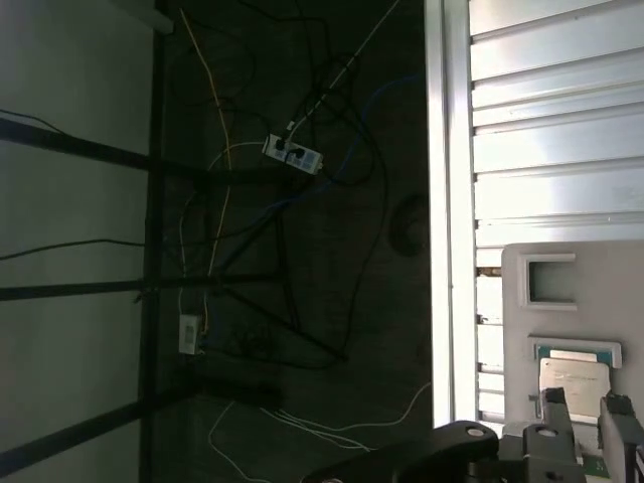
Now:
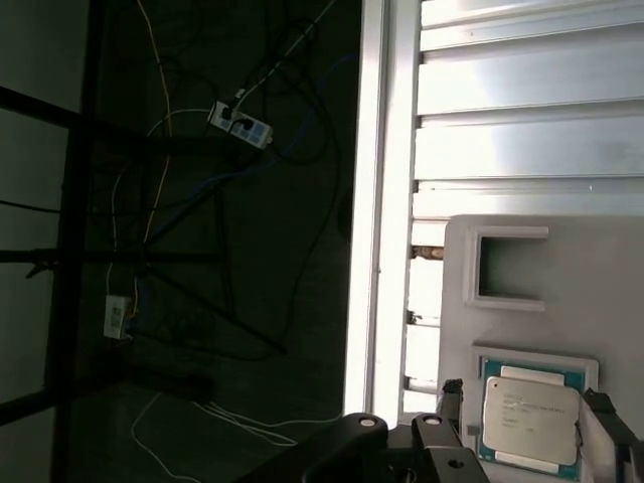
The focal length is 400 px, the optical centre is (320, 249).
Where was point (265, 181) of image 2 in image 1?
[318, 203]
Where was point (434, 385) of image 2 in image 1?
[501, 369]
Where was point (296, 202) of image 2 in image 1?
[349, 221]
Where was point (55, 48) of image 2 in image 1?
[130, 101]
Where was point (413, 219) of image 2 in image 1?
[476, 248]
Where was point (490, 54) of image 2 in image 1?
[526, 128]
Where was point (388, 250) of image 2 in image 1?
[459, 271]
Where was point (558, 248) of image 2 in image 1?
[586, 264]
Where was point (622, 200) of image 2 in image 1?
[631, 229]
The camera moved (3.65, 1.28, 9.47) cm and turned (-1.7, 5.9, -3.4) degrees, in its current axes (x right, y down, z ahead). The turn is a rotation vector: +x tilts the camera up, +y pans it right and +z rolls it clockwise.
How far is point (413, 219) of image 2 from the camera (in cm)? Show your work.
Match in image 1: (476, 248)
Lens distortion: small
Corrected for the turn = (476, 248) rotated by (1.7, -5.9, 3.4) degrees = (430, 244)
Disparity in y = 244 - 219 = 25 px
Pixels from centre = 244 - 249 = -5 px
Depth = (focal length * move down - pixels from centre * move ahead) / disparity = (400 * 1.28 - (-5) * 9.47) / 25 = (512 - (-47.35)) / 25 = 559.35 / 25 = 22.4 cm
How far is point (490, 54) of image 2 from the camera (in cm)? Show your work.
Match in image 1: (526, 128)
Lens distortion: small
Corrected for the turn = (526, 128) rotated by (1.7, -5.9, 3.4) degrees = (485, 132)
Disparity in y = 132 - 54 = 78 px
Pixels from centre = 132 - 249 = -117 px
Depth = (focal length * move down - pixels from centre * move ahead) / disparity = (400 * 1.28 - (-117) * 9.47) / 78 = (512 - (-1107.99)) / 78 = 1619.99 / 78 = 20.8 cm
